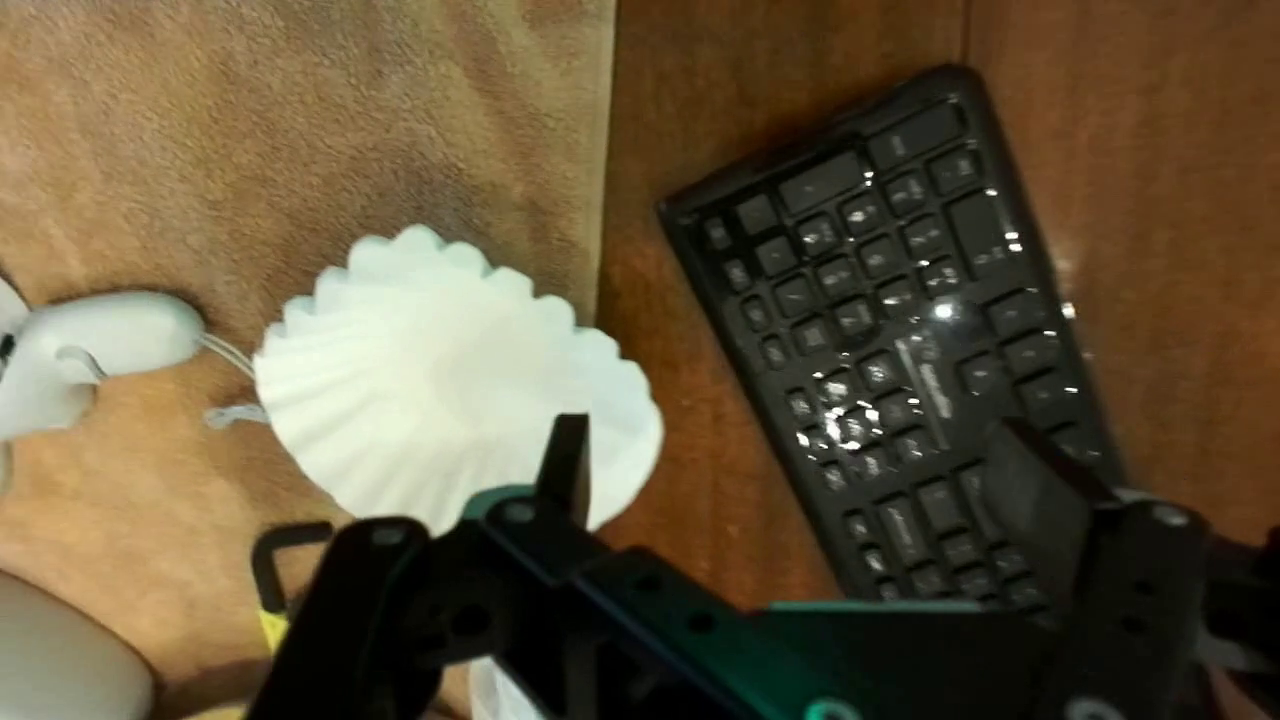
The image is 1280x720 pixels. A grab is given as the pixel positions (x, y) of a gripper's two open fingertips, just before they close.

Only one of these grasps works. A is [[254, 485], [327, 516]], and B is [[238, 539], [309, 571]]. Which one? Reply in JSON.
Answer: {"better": "B", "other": "slips"}

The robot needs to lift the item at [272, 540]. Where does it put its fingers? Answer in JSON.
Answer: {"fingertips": [[243, 560], [300, 566]]}

